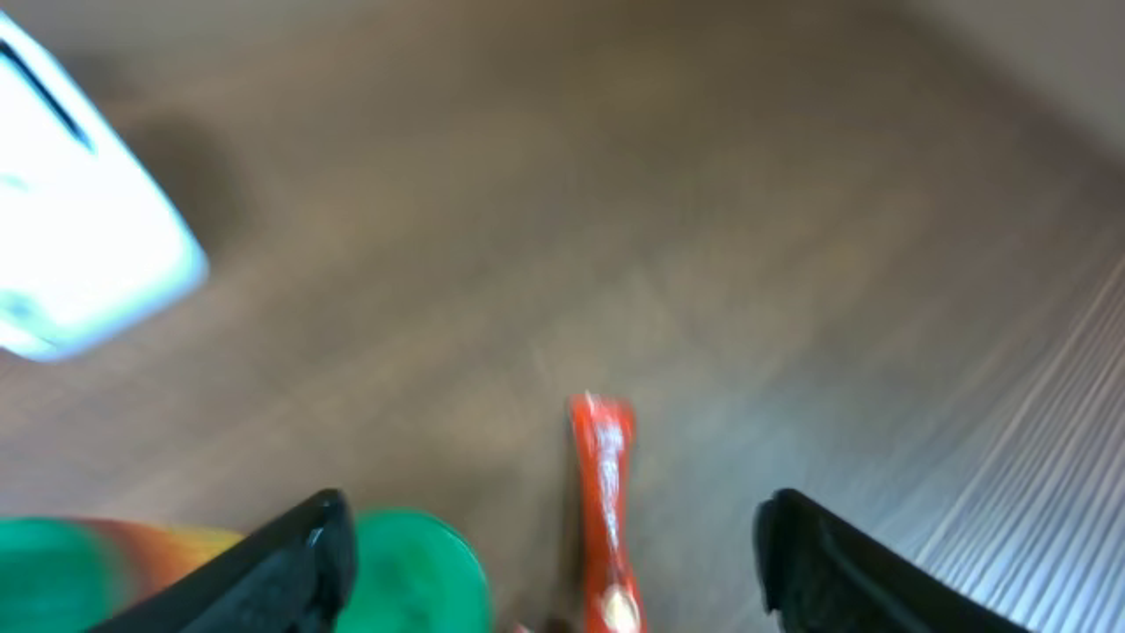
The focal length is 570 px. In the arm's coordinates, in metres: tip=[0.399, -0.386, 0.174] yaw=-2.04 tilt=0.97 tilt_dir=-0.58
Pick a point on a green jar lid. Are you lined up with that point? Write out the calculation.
Green jar lid: at (419, 572)
Going straight down, the gripper lands at: (488, 590)
Error right in the picture ≈ -0.027 m
Error up in the picture ≈ 0.000 m
Picture right, in the arm's axes = (cos(yaw), sin(yaw)) = (cos(-2.04), sin(-2.04)) = (-0.452, -0.892)
Picture up, in the arm's axes = (-sin(yaw), cos(yaw)) = (0.892, -0.452)
Move = error right × picture right + error up × picture up = -0.027 × (-0.452, -0.892) + 0.000 × (0.892, -0.452) = (0.012, 0.024) m
Target = tip + move = (0.399, -0.386) + (0.012, 0.024) = (0.411, -0.362) m
Distance to move = √(0.012² + 0.024²) = 0.027 m
Lined up (within 0.02 m)? 0.027 ≥ 0.02, so no
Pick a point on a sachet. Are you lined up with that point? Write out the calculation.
Sachet: at (600, 510)
Going straight down, the gripper lands at: (488, 590)
Error right in the picture ≈ 0.050 m
Error up in the picture ≈ 0.036 m
Picture right, in the arm's axes = (cos(yaw), sin(yaw)) = (cos(-2.04), sin(-2.04)) = (-0.452, -0.892)
Picture up, in the arm's axes = (-sin(yaw), cos(yaw)) = (0.892, -0.452)
Move = error right × picture right + error up × picture up = 0.050 × (-0.452, -0.892) + 0.036 × (0.892, -0.452) = (0.010, -0.061) m
Target = tip + move = (0.399, -0.386) + (0.010, -0.061) = (0.409, -0.447) m
Distance to move = √(0.010² + (-0.061)²) = 0.062 m
Lined up (within 0.02 m)? 0.062 ≥ 0.02, so no
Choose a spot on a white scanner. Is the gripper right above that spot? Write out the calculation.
White scanner: at (79, 229)
Going straight down, the gripper lands at: (488, 590)
Error right in the picture ≈ -0.189 m
Error up in the picture ≈ 0.132 m
Picture right, in the arm's axes = (cos(yaw), sin(yaw)) = (cos(-2.04), sin(-2.04)) = (-0.452, -0.892)
Picture up, in the arm's axes = (-sin(yaw), cos(yaw)) = (0.892, -0.452)
Move = error right × picture right + error up × picture up = -0.189 × (-0.452, -0.892) + 0.132 × (0.892, -0.452) = (0.203, 0.109) m
Target = tip + move = (0.399, -0.386) + (0.203, 0.109) = (0.602, -0.277) m
Distance to move = √(0.203² + 0.109²) = 0.230 m
Lined up (within 0.02 m)? 0.230 ≥ 0.02, so no
